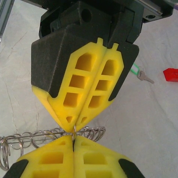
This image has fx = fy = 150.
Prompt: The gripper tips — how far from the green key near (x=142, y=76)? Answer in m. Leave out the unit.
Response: 0.34

